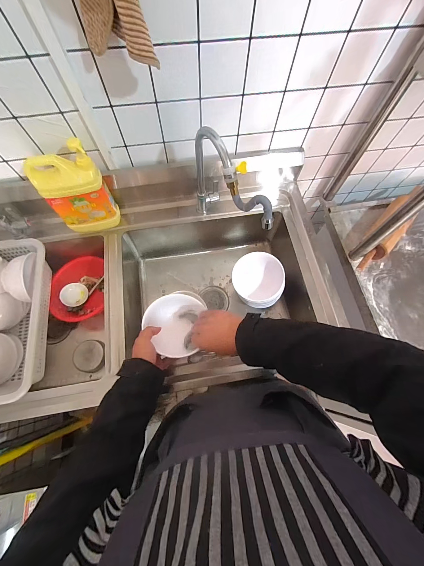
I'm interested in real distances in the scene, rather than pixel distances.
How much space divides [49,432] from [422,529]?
4.184ft

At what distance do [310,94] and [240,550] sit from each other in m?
0.798

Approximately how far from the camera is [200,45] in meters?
0.460

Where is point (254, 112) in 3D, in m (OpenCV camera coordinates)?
(0.108, -0.429, 0.599)

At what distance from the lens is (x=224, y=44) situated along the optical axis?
0.466 metres

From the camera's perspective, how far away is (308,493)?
0.206m

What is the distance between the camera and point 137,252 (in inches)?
33.51

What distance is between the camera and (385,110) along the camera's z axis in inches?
24.00

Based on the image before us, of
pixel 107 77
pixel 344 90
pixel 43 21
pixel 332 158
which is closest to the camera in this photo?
pixel 43 21

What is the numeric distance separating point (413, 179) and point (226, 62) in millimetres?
900

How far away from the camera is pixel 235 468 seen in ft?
0.829

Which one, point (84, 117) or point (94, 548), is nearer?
point (94, 548)

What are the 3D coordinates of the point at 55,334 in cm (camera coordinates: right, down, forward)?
(-53.2, 17.5, 81.0)

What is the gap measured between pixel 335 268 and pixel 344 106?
492 mm

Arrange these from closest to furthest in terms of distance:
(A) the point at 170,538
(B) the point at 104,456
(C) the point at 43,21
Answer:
(A) the point at 170,538 → (B) the point at 104,456 → (C) the point at 43,21

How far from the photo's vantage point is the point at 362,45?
19.96 inches

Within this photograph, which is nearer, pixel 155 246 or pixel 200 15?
pixel 200 15

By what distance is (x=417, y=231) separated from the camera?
90.0 cm

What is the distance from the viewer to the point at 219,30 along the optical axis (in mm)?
445

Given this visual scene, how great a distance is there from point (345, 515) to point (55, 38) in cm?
74.8

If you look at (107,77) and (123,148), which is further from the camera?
(123,148)

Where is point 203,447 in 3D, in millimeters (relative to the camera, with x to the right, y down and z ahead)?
(-11, 215, 310)

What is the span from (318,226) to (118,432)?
937 millimetres
